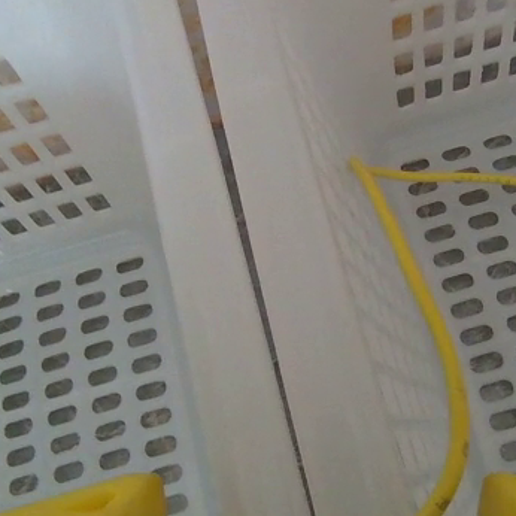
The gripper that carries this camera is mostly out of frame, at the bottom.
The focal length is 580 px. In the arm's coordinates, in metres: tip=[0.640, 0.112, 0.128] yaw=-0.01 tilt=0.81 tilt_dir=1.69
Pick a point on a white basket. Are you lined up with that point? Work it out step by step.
White basket: pixel (401, 48)
Spot straight below the gripper: (323, 500)
Gap right in the image ≈ 0.019 m
Gap up in the image ≈ 0.138 m
Image right, in the arm's axes = (cos(yaw), sin(yaw)) = (cos(-0.01), sin(-0.01)) = (1.000, -0.010)
Image up, in the arm's axes = (-sin(yaw), cos(yaw)) = (0.010, 1.000)
Move = gap right × image right + gap up × image up = 0.019 × (1.000, -0.010) + 0.138 × (0.010, 1.000) = (0.020, 0.138) m
New position = tip + move = (0.640, 0.112) + (0.020, 0.138) = (0.660, 0.250) m
Length of the move = √(0.020² + 0.138²) = 0.139 m
Lined up (within 0.02 m)? 0.139 ≥ 0.02, so no
